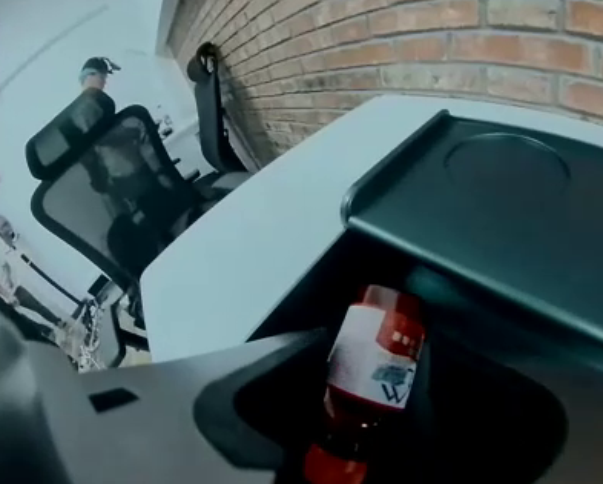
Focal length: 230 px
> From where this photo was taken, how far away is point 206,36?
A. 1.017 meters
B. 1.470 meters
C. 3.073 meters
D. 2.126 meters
A
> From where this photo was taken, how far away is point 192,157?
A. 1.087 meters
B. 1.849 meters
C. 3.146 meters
B
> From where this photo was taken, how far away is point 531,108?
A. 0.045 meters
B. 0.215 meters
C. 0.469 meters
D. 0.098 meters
B
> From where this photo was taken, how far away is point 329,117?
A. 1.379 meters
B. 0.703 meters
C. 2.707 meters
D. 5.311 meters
B
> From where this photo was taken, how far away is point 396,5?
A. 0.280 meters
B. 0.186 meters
A
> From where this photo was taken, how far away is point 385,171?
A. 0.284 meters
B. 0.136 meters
B
